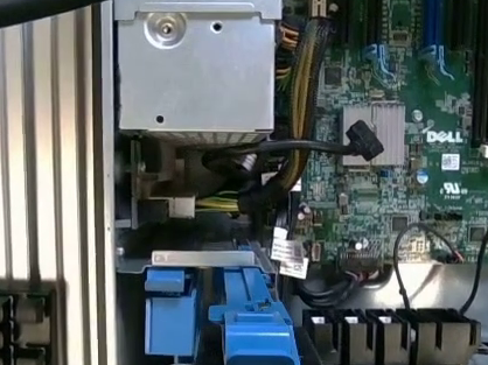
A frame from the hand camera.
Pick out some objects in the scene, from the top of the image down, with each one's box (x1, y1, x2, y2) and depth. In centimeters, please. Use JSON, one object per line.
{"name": "black cable connector", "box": [346, 120, 384, 162], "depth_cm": 27.2}
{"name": "black cable connector", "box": [237, 174, 286, 215], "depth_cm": 26.9}

